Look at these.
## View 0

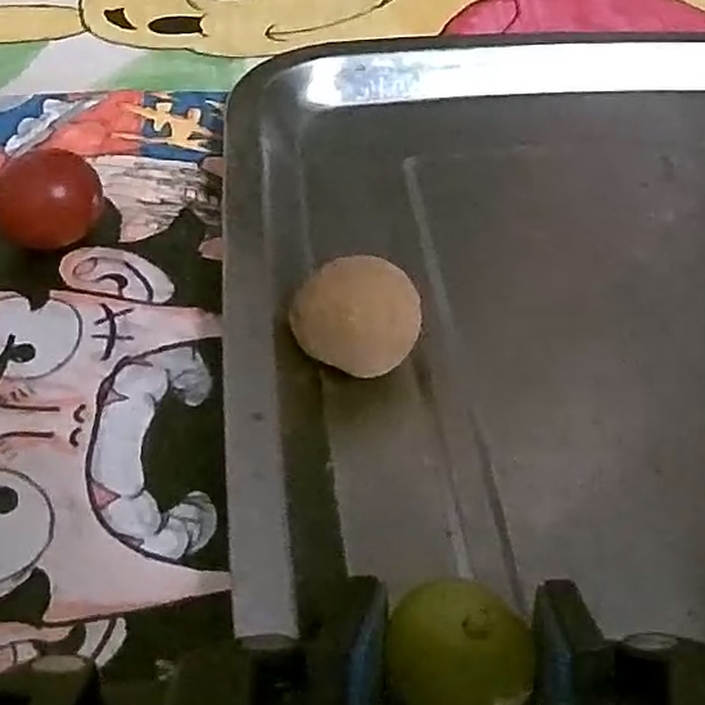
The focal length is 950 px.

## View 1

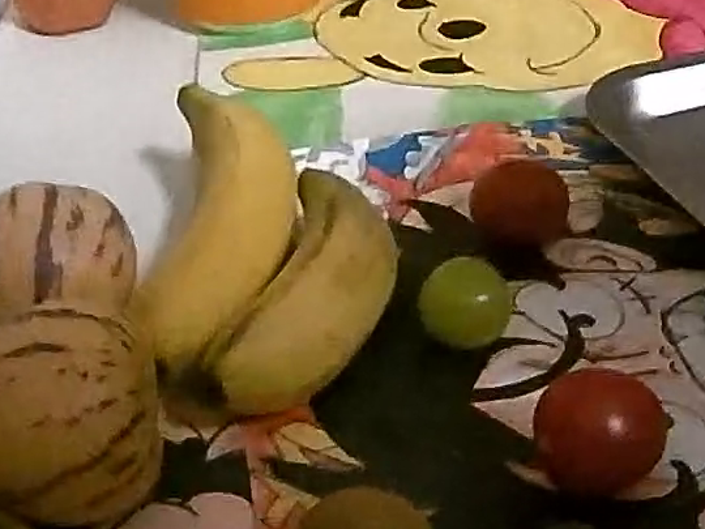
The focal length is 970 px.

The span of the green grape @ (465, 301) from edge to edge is 1.0 inches.
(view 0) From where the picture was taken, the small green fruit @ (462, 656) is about 5.7 inches away.
